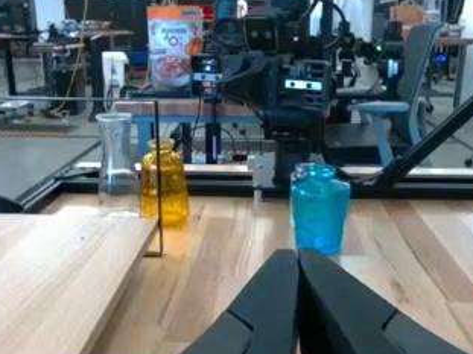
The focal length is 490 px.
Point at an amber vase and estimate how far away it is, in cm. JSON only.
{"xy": [169, 167], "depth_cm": 64.6}
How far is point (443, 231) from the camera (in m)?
0.649
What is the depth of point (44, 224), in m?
0.540
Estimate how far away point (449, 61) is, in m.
4.664
